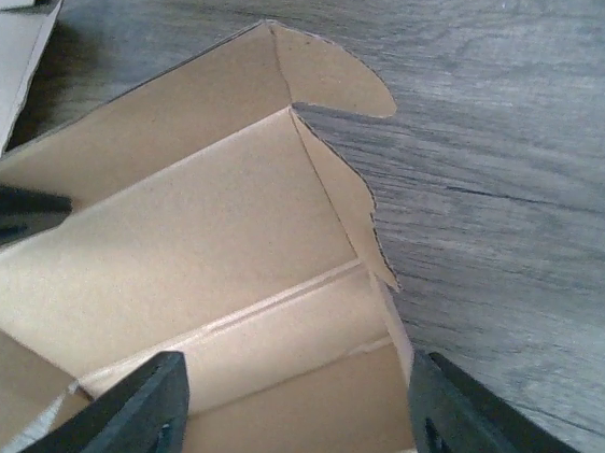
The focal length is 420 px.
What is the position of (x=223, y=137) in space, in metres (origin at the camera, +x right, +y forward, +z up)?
(-0.031, 0.161, 0.034)

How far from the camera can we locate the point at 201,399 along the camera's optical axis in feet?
0.81

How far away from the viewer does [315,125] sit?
26.7 centimetres

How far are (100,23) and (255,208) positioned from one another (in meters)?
0.26

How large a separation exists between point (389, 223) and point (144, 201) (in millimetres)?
136

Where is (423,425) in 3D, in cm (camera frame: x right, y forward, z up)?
(2.5, 8.7, -4.1)

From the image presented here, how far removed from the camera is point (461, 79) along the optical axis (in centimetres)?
25.0

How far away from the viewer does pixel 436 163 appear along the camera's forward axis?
24.3 cm

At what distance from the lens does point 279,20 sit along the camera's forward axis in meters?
0.29

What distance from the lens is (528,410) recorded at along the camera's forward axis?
0.21 metres

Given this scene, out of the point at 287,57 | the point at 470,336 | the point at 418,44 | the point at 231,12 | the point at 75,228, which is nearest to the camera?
the point at 287,57

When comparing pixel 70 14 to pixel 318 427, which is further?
pixel 70 14

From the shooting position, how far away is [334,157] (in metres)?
0.15

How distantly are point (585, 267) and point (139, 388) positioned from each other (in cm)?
22.3

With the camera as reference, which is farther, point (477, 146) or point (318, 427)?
point (477, 146)

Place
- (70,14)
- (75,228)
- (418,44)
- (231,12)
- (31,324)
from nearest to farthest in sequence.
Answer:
(75,228) → (31,324) → (418,44) → (231,12) → (70,14)

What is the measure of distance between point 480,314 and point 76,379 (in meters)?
0.22

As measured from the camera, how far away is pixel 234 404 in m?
0.24

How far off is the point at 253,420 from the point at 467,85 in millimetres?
227

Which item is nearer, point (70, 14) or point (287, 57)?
point (287, 57)

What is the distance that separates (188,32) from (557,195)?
266 millimetres

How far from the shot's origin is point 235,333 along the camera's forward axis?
0.733ft

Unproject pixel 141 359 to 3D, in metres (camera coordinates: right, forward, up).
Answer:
(-0.087, 0.223, -0.072)
